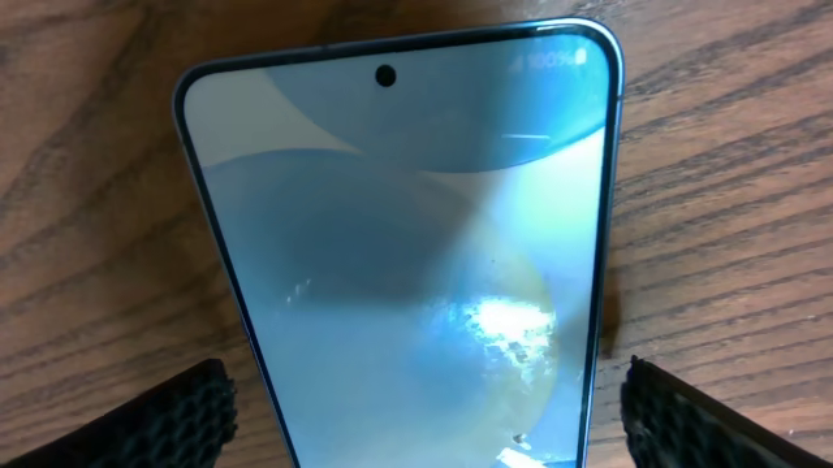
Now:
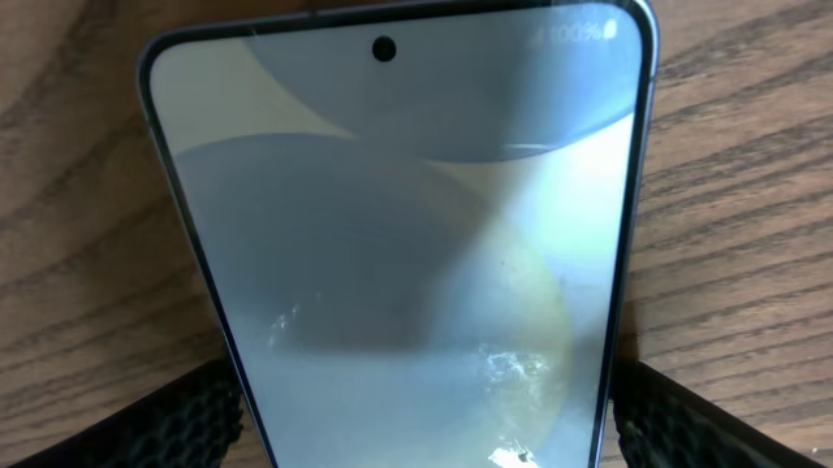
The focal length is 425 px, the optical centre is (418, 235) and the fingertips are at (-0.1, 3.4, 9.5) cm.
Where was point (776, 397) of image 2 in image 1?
[751, 381]
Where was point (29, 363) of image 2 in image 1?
[70, 356]
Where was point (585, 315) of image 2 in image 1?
[569, 307]
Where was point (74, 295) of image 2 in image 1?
[111, 294]
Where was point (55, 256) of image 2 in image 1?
[95, 259]
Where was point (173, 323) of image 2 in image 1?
[201, 319]
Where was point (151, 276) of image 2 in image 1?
[180, 276]
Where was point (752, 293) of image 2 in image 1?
[724, 285]
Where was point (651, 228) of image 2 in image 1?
[629, 227]
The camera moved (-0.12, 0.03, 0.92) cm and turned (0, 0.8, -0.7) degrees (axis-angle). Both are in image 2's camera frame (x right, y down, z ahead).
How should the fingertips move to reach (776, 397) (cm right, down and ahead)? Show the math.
In image 1: (751, 381)
Lens distortion: small
Without the rotation = (751, 381) rotated by (0, -0.8, 0.7) degrees = (740, 383)
Shift in x = 740 - 776 = -36 px
Pixels from centre = 740 - 418 = 322 px
Depth = (focal length * move right - pixels from centre * move ahead) / shift = (425 * (-0.12) - 322 * 0.92) / (-36) = (-51 - 296.24) / (-36) = -347.24 / (-36) = 9.6 cm
Right of the camera = (x - centre x) * depth / focal length = (776 - 418) * 9.6 / 425 = 8.1 cm
Down from the camera = (y - centre y) * depth / focal length = (397 - 235) * 9.6 / 425 = 3.7 cm
Offset = (right, down, depth) - fingertips = (8.1, 3.7, 9.6) - (-0.1, 3.4, 9.5) = (8.2, 0.3, 0.1) cm
Would closing now pinch that exact spot? no
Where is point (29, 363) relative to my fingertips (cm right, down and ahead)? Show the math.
In image 1: (70, 356)
Lens distortion: small
Without the rotation = (70, 356) rotated by (0, -0.8, 0.7) degrees = (58, 353)
Shift in x = 58 - 29 = 29 px
Pixels from centre = 58 - 418 = -360 px
Depth = (focal length * move right - pixels from centre * move ahead) / shift = (425 * (-0.12) - (-360) * 0.92) / 29 = (-51 - (-331.2)) / 29 = 280.2 / 29 = 9.7 cm
Right of the camera ≈ -9.0 cm
Down from the camera ≈ 3.0 cm
Offset = (right, down, depth) - fingertips = (-9.0, 3.0, 9.7) - (-0.1, 3.4, 9.5) = (-8.9, -0.4, 0.2) cm
Would closing now pinch that exact spot? no
